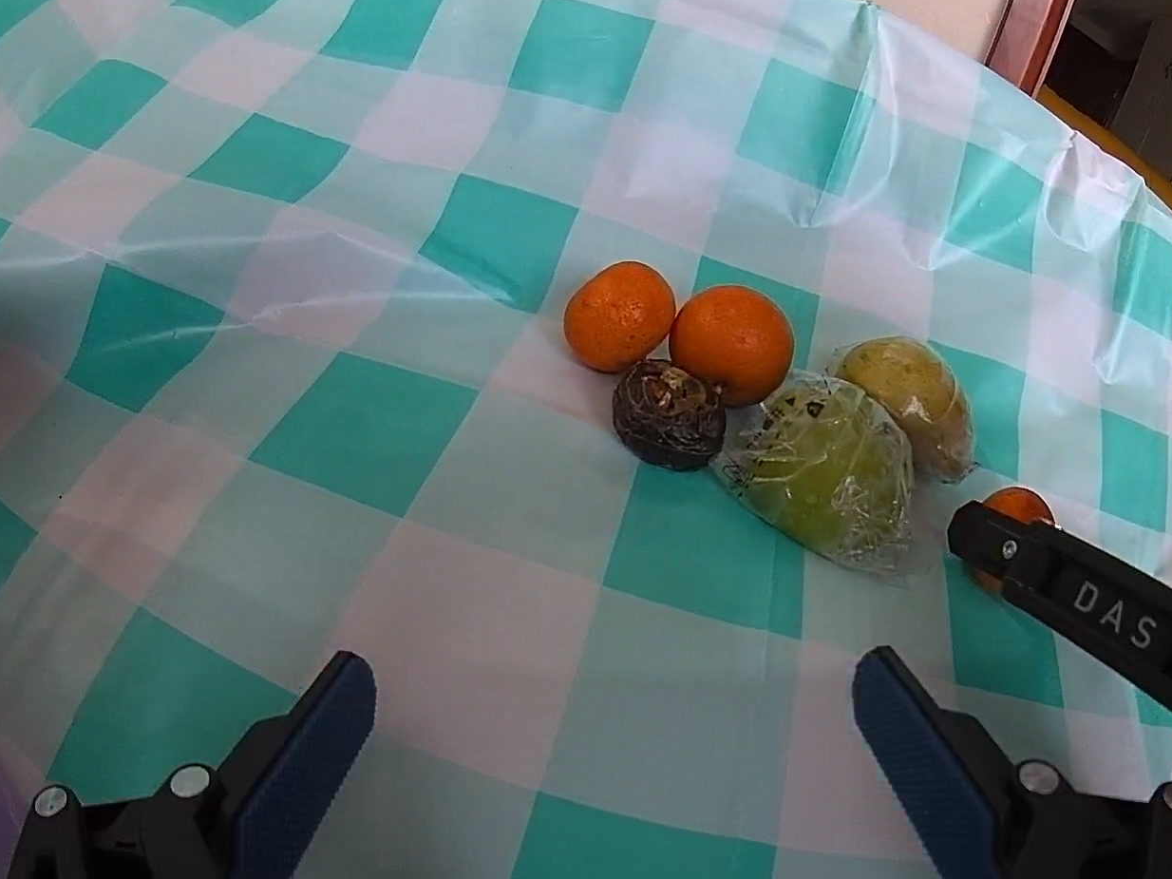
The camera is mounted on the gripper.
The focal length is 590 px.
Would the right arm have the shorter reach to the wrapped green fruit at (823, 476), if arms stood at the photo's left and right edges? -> Yes
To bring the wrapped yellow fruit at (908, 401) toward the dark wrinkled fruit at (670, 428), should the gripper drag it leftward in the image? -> Yes
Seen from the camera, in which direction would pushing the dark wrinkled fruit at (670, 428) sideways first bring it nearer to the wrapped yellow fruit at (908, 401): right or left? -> Right
